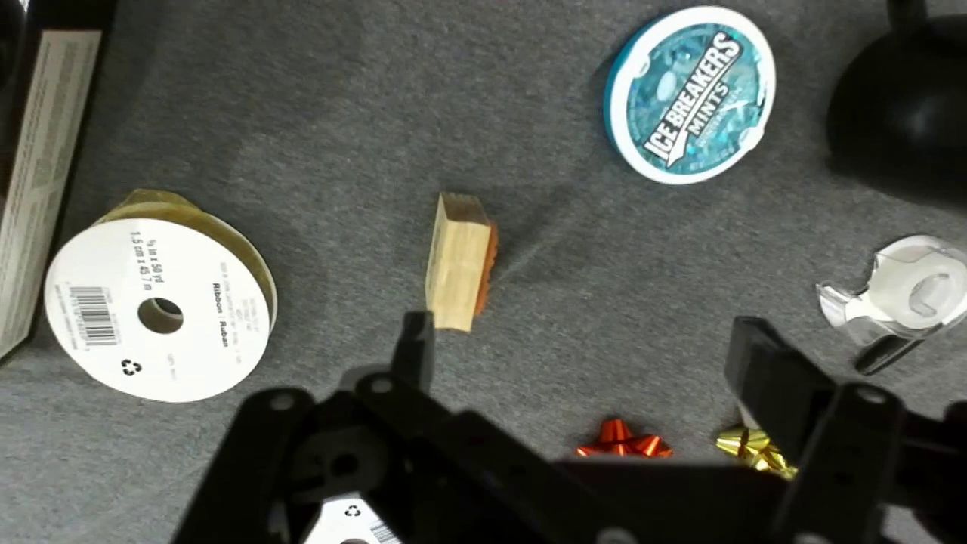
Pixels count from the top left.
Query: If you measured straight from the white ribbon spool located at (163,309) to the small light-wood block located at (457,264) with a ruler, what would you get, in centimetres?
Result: 15.1 cm
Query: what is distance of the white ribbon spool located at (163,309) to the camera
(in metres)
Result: 0.272 m
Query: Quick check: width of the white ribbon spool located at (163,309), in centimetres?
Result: 10.3 cm
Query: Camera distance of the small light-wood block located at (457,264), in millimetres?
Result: 238 mm
